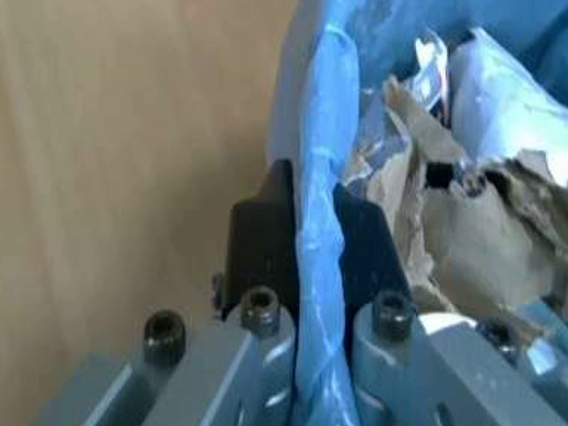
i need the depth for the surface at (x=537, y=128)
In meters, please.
0.202
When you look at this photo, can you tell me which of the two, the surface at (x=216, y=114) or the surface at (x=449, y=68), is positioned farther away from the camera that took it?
surface at (x=216, y=114)
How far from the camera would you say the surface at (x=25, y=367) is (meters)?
0.318
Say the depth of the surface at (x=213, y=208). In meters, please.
0.379
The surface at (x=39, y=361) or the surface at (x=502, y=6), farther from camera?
surface at (x=39, y=361)
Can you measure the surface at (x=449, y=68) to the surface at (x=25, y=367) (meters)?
0.299
